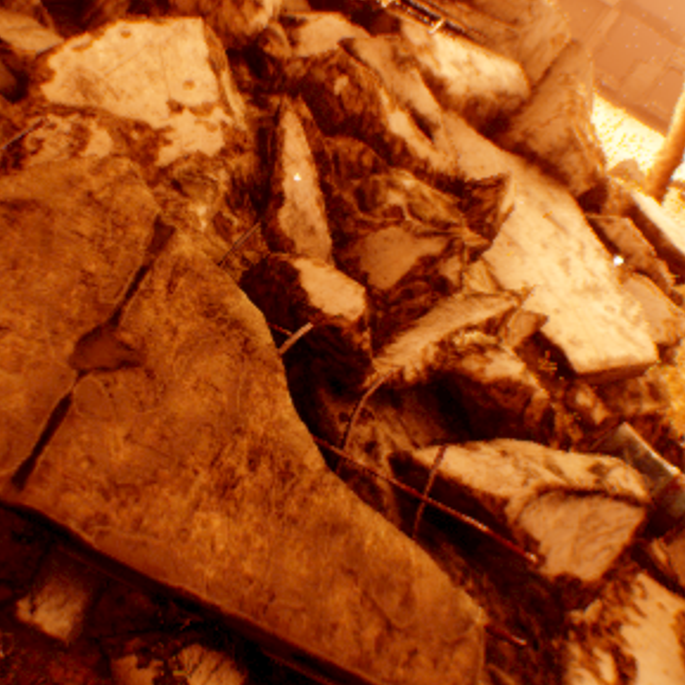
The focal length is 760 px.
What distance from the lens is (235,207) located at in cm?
635

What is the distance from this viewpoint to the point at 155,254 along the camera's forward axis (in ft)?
13.9

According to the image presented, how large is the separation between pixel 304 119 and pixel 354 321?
296 centimetres

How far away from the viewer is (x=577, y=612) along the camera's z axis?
5727 millimetres

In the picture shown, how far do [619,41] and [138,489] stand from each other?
42826 millimetres

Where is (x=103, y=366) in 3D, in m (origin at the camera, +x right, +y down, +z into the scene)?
(-1.25, 0.12, 3.79)

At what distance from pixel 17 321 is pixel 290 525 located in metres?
1.73

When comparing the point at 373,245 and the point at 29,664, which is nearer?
the point at 29,664

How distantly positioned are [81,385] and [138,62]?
13.1ft

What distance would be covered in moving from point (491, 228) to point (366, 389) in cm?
378

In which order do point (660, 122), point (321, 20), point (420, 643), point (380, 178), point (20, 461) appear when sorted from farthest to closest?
point (660, 122) > point (321, 20) > point (380, 178) > point (420, 643) > point (20, 461)

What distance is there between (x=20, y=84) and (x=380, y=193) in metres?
3.71

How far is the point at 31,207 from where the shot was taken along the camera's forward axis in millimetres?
3988

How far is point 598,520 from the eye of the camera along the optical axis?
17.3 ft

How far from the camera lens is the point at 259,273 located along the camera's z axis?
5.66 metres

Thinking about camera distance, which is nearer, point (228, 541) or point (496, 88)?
point (228, 541)

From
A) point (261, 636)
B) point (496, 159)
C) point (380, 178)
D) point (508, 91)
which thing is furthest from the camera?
point (508, 91)

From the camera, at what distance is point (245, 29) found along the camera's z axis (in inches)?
327

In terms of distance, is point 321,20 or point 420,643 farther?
point 321,20

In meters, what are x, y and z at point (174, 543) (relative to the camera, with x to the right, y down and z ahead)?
(-0.82, 0.95, 3.56)

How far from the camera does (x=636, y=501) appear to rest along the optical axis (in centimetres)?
532

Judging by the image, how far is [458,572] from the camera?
16.9ft

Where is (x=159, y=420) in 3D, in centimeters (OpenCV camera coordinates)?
(-95, 39, 379)
